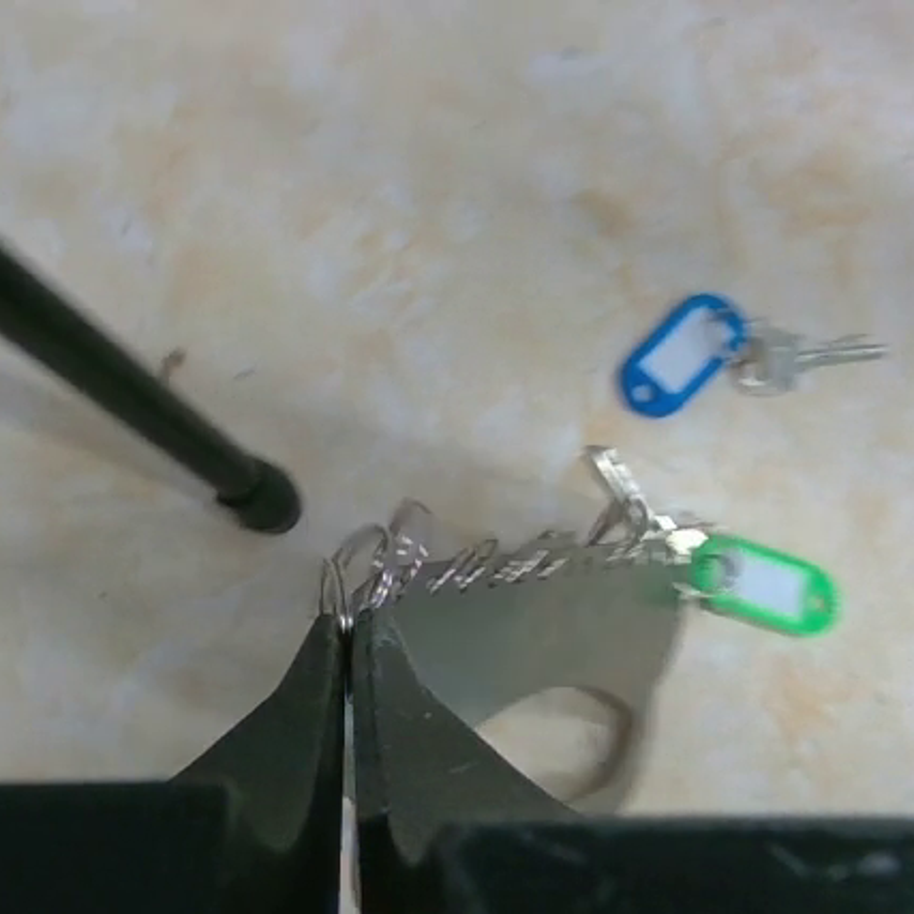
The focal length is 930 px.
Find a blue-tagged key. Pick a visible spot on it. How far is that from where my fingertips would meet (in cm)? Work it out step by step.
Where the fingertips would meet: pixel (355, 634), depth ≈ 14.9 cm
Blue-tagged key: pixel (690, 347), depth ≈ 28.6 cm
Ahead = object depth - fingertip depth = 28.6 - 14.9 = 13.7 cm
Right of the fingertips ≈ 10.4 cm
Down from the fingertips ≈ -7.1 cm
Straight-line distance = √(ahead² + right² + down²) = √(13.7² + 10.4² + (-7.1)²) = 18.6 cm
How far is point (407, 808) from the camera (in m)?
0.076
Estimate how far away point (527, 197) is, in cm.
29.3
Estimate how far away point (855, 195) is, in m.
0.309
